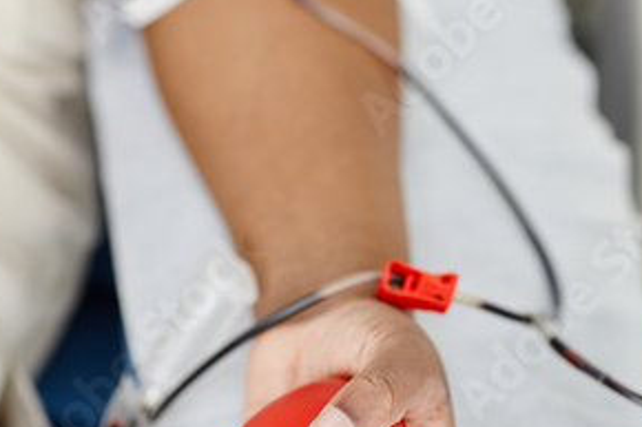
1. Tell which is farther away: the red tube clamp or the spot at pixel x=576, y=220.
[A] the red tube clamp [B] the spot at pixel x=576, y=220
[B] the spot at pixel x=576, y=220
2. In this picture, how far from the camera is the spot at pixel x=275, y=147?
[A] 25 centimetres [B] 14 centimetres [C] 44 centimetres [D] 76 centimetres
[D] 76 centimetres
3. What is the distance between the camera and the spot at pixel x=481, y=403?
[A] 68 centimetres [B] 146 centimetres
[A] 68 centimetres
